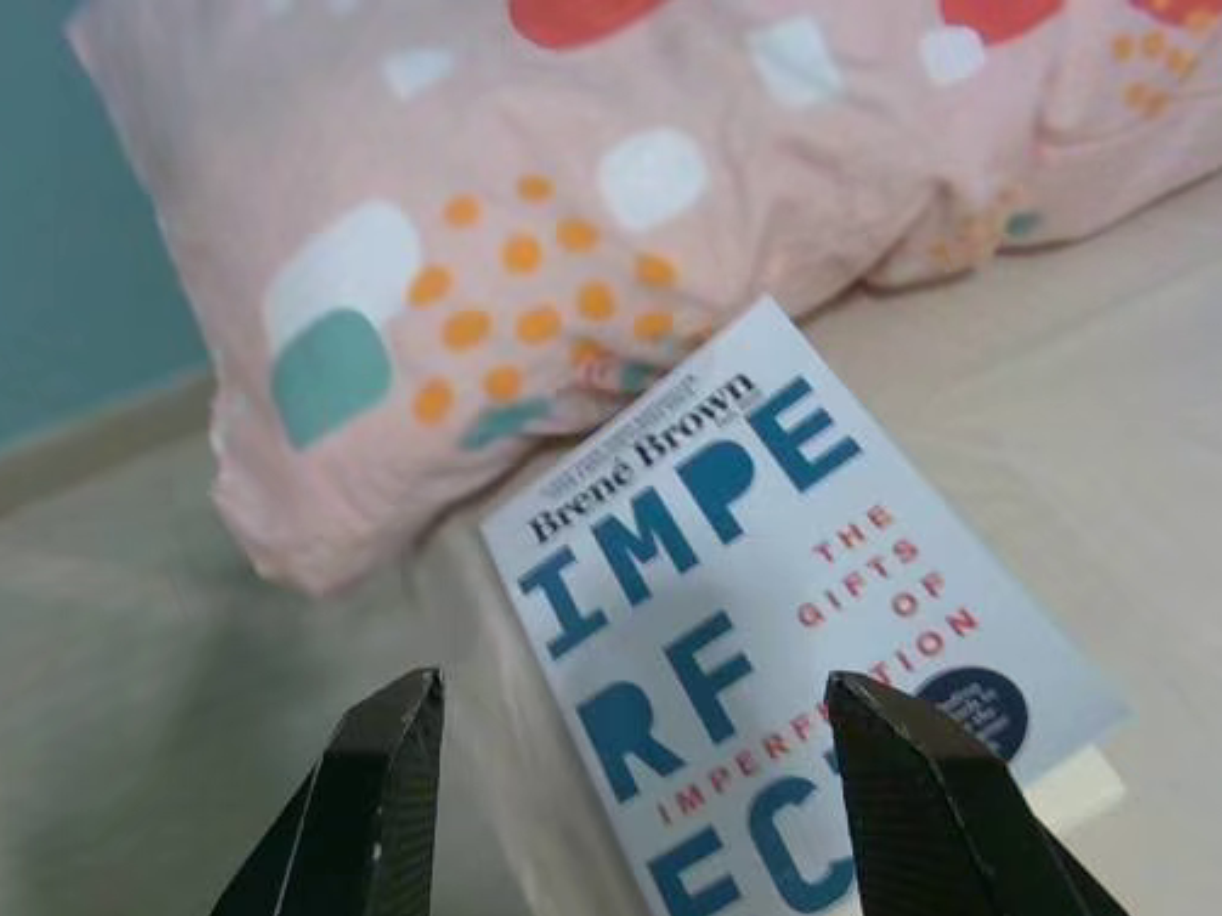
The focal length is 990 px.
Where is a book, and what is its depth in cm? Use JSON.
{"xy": [737, 545], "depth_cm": 34.1}
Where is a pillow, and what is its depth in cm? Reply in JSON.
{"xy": [455, 219], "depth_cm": 35.1}
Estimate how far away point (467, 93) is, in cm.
36.5
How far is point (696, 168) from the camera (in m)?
0.36
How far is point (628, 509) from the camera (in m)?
0.37
